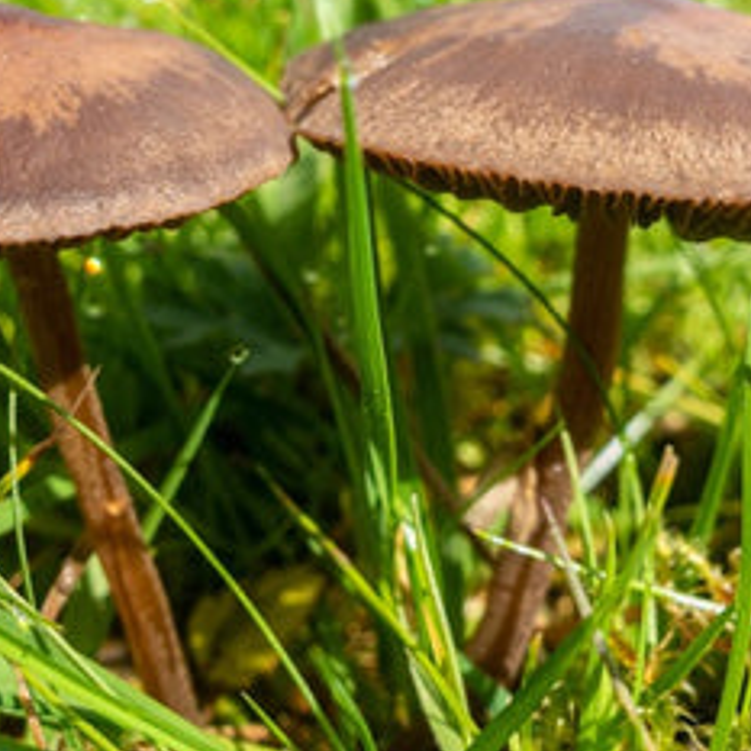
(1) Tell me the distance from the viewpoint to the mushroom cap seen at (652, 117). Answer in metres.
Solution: 0.076
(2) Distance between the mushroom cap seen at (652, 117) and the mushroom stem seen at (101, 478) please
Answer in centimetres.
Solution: 3.7
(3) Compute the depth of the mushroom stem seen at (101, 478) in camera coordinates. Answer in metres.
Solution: 0.087
